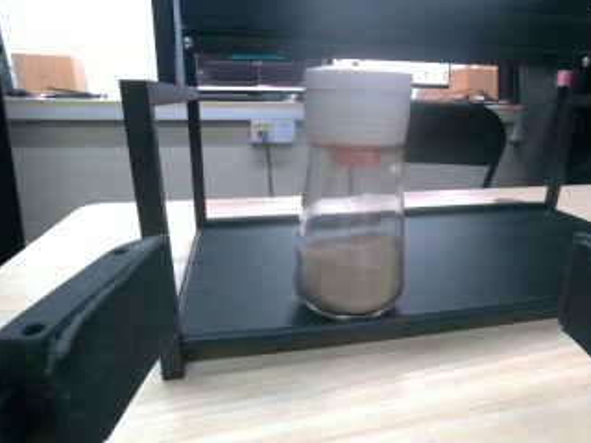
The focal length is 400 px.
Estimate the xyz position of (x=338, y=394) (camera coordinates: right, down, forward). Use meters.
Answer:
(0.023, 0.092, 0.211)

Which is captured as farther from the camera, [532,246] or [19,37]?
[19,37]

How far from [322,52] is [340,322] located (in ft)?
0.837

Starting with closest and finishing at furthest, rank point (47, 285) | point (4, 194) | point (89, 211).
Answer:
1. point (47, 285)
2. point (89, 211)
3. point (4, 194)

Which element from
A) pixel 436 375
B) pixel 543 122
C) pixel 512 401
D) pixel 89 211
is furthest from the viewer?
pixel 543 122

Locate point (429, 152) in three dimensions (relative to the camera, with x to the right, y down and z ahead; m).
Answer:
(0.402, -0.208, 1.171)

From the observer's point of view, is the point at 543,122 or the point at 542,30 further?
the point at 543,122

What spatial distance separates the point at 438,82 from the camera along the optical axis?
1.950 m

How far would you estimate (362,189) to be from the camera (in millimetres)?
227

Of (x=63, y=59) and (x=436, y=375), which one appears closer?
(x=436, y=375)

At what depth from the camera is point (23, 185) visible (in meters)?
1.538

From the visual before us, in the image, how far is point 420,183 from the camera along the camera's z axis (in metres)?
1.755

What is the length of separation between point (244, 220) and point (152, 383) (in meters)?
0.241

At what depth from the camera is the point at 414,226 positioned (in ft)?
1.413

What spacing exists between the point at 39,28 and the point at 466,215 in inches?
157.45

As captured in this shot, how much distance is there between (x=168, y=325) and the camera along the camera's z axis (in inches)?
4.07

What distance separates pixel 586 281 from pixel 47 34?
4.176m

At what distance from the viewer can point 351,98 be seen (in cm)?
19.9

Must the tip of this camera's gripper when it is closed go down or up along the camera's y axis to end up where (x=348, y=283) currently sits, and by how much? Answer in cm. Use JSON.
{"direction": "down", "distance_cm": 3.1}

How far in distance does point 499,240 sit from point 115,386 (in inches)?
15.23

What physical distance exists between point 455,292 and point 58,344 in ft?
0.880

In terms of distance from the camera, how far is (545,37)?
15.78 inches

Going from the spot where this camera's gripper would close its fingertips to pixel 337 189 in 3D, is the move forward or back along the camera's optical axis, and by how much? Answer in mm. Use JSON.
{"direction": "forward", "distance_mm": 119}

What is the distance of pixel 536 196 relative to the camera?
0.617 metres

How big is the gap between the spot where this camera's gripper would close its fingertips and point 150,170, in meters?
0.119

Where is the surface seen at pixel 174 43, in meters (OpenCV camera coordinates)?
(-0.075, -0.111, 0.255)

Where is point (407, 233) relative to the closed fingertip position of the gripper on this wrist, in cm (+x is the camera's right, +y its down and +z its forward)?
(9.6, 0.6, 29.5)
